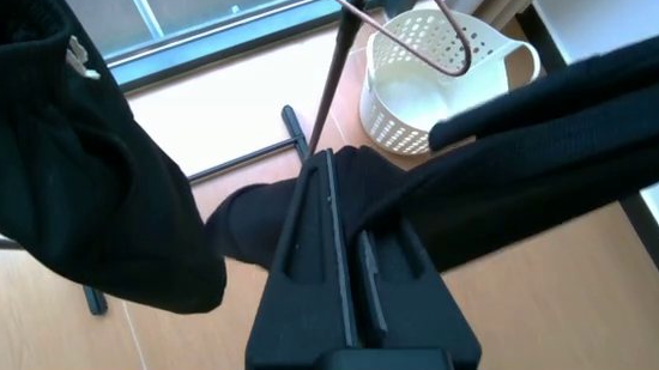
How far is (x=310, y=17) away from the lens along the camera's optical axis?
3.876ft

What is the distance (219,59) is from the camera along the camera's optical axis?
113.3 centimetres

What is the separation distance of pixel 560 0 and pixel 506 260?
2.609 ft

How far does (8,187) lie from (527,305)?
4.397ft

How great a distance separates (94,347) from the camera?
3.451 feet

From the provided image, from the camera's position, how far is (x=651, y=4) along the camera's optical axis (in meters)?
0.96

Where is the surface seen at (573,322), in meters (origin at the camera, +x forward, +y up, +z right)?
(1.237, -0.428, 0.755)

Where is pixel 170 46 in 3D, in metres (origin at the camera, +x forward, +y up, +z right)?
(1.060, 0.390, -0.444)

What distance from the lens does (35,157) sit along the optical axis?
0.23 meters

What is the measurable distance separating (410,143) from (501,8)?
0.39m

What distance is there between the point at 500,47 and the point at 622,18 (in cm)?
38.4

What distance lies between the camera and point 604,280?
1.27 meters

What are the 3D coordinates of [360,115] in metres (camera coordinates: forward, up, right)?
(1.152, 0.205, 0.089)

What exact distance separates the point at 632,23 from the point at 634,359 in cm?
99.1

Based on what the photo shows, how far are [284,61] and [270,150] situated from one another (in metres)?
0.27

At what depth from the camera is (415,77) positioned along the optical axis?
3.747ft

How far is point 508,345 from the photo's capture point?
120.2 centimetres

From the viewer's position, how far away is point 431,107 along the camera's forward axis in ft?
3.84
